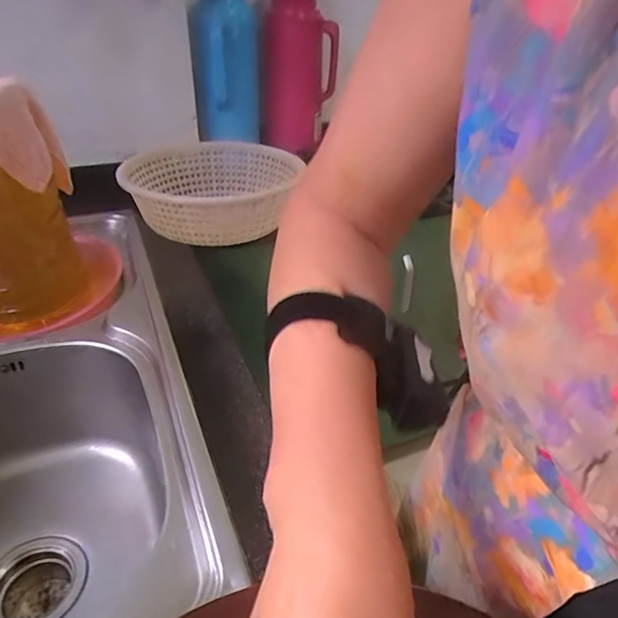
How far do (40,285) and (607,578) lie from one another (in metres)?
0.707

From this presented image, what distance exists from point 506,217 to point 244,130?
3.233 ft

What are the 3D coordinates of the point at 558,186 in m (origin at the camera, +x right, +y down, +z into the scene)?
(0.088, -0.043, 0.180)

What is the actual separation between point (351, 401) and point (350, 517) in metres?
0.053

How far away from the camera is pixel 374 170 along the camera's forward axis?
29.7cm

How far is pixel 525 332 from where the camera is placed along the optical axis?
20.1cm

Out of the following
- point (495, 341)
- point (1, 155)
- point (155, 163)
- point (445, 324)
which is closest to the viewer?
point (495, 341)

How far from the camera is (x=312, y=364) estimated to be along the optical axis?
10.52 inches

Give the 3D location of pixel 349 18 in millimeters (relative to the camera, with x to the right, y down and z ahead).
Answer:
(87, -619, 1089)

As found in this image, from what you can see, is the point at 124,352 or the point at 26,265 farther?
the point at 26,265

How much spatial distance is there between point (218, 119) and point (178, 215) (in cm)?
35.1

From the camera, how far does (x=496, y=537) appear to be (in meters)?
0.326

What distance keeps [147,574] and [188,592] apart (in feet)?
0.124

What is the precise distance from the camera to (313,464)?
23.3cm

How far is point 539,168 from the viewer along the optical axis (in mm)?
182

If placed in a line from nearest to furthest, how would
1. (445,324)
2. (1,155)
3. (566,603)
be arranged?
(566,603), (1,155), (445,324)

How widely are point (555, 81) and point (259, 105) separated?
101.9cm

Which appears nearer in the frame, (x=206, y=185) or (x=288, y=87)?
(x=206, y=185)

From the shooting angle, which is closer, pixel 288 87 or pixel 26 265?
pixel 26 265

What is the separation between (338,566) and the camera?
0.208 m

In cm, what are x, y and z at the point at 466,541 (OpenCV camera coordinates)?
(11.6, 17.0, 37.5)

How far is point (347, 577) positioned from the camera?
0.678 feet

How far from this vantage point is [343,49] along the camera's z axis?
41.69 inches
